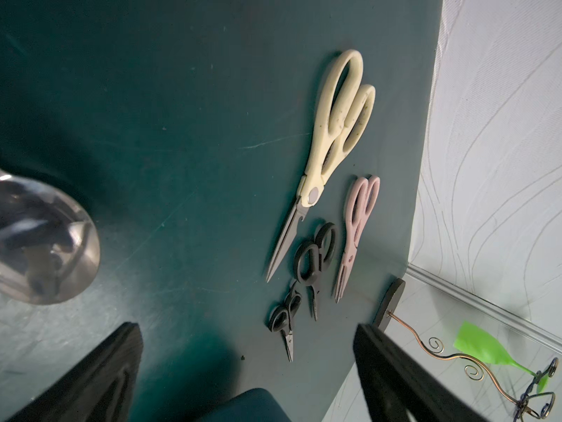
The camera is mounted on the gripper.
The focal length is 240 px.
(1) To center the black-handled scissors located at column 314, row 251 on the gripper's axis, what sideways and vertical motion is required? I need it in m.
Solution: 0.070 metres right / 0.069 metres down.
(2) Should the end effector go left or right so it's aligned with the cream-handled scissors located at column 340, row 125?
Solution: Right.
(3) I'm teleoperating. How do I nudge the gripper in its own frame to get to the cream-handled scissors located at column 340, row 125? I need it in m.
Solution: 0.077 metres right / 0.055 metres up / 0.144 metres forward.
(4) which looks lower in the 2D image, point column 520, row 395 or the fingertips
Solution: Point column 520, row 395.
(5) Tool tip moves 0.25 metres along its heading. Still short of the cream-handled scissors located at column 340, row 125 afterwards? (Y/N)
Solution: N.
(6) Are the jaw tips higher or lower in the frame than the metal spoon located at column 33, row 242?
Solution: Lower.
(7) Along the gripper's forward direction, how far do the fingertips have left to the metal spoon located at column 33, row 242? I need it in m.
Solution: 0.009 metres.
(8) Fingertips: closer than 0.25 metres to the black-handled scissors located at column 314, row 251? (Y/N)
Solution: Y.
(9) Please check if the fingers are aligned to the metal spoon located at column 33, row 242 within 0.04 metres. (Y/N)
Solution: N.
